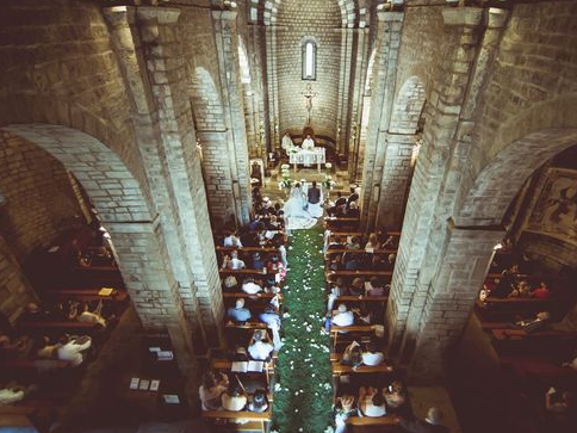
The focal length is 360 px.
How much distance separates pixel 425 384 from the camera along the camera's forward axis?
20.8 feet

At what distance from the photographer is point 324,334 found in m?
7.37

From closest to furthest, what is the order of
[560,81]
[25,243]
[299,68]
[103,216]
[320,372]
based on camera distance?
[560,81], [103,216], [320,372], [25,243], [299,68]

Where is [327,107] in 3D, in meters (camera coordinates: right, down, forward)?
(1.85, -4.99, 16.89)

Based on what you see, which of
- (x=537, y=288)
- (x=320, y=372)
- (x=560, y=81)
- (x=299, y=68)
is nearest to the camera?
(x=560, y=81)

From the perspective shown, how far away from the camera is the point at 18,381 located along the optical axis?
20.4 ft

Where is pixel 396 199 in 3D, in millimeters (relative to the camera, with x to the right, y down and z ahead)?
(3092, -459, 10092)

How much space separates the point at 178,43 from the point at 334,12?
11.7m

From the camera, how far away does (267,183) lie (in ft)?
48.8

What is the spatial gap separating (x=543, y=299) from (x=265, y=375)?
19.8 feet

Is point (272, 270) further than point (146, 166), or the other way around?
point (272, 270)

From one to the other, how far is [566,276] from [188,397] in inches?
342

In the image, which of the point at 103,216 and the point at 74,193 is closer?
the point at 103,216

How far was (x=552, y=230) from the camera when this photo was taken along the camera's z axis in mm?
8868

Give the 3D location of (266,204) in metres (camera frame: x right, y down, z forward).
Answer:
(-0.69, -0.36, 11.86)

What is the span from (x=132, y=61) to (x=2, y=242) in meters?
5.39

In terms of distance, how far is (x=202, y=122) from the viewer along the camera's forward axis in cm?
953

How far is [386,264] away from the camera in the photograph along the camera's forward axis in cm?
856

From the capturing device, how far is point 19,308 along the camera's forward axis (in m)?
7.66

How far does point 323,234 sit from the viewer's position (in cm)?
1087

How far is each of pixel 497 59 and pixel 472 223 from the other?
2.03 metres

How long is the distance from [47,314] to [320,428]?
5854mm

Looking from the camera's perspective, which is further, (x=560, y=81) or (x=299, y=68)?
(x=299, y=68)
